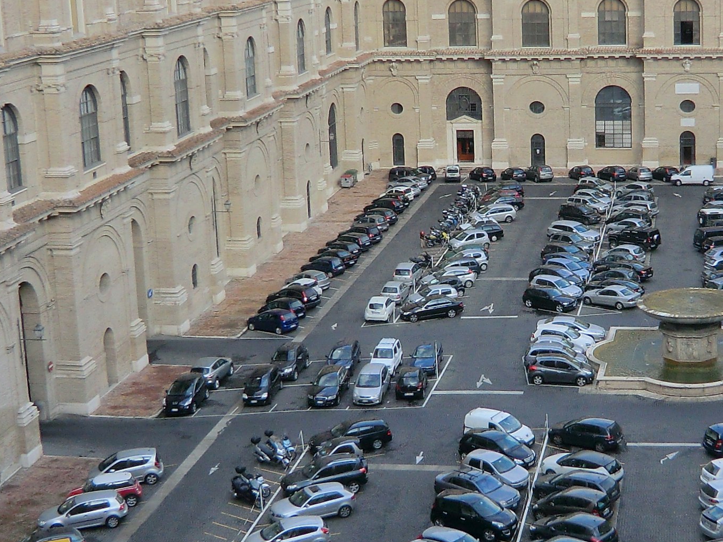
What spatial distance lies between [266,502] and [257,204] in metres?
26.5

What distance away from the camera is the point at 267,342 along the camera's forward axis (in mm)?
55462

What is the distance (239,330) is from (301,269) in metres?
7.56

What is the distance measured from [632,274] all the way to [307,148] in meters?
20.7

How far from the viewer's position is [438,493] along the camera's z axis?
130 feet

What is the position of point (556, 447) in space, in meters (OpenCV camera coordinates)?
(6.07, 5.47, 43.30)

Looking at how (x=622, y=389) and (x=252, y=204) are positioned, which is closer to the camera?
(x=622, y=389)

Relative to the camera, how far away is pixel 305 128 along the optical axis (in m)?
72.1

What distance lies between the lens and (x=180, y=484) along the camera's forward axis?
4320 cm

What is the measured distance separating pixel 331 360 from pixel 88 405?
8413mm

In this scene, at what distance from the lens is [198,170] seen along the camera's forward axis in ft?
193

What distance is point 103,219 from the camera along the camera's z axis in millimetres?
50494

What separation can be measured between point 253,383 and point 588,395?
454 inches

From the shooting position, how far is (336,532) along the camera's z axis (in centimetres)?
3929

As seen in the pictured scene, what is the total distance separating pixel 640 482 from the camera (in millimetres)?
40882

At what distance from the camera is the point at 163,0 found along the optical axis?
185 feet

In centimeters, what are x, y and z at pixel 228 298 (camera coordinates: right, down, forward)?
(-561, 114, 6183)

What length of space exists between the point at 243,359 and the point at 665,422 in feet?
54.8

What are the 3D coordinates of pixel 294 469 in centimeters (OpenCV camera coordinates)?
(-194, 601, 4359)

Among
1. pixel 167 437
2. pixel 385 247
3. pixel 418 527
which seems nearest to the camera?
pixel 418 527

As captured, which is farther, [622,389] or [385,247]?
[385,247]

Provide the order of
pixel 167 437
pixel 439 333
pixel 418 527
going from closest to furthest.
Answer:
pixel 418 527
pixel 167 437
pixel 439 333

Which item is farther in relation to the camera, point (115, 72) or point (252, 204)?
point (252, 204)
